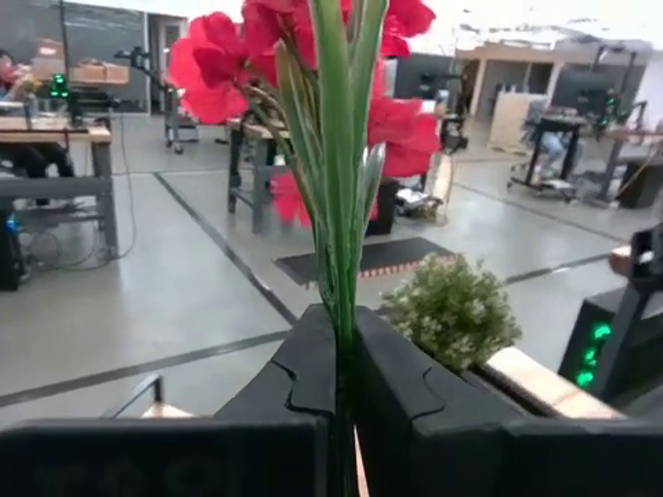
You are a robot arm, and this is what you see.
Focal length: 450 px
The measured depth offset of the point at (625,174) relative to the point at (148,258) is 2.35 m.
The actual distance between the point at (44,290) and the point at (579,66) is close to 5.44 m.
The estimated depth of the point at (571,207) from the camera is 5.32 m.
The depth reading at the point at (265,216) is 3.90 m.
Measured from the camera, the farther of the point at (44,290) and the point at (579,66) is the point at (579,66).
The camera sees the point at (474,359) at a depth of 0.61 m.
